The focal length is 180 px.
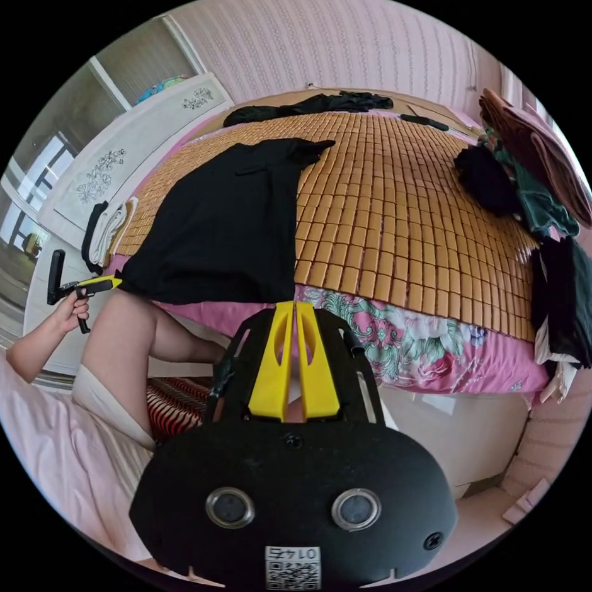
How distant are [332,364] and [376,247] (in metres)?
0.220

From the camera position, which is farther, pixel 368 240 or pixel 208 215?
pixel 208 215

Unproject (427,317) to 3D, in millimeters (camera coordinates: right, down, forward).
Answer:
(176, 27, 197)

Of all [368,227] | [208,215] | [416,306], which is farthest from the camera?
[208,215]

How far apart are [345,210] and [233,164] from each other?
1.233 feet

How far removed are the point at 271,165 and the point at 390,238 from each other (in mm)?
335

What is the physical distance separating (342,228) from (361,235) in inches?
1.28

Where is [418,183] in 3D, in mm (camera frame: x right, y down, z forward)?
(252, -235, 270)

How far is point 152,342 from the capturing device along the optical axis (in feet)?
1.168

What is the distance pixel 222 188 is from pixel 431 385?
57.2 cm

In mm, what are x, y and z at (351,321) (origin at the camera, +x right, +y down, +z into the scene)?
(70, 32, 217)

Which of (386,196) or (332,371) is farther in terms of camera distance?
(386,196)

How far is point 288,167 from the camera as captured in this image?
34.6 centimetres

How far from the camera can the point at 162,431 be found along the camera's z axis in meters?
0.207

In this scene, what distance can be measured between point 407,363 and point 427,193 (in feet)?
1.054

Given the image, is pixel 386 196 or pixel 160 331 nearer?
pixel 386 196

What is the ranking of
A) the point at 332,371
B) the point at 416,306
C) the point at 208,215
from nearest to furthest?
1. the point at 332,371
2. the point at 416,306
3. the point at 208,215

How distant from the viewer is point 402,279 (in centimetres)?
21.6

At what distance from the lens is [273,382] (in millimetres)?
66

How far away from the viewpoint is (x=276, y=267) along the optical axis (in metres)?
0.260

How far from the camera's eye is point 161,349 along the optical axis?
1.280 ft

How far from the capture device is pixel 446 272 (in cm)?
20.4

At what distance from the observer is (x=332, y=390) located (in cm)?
6.2
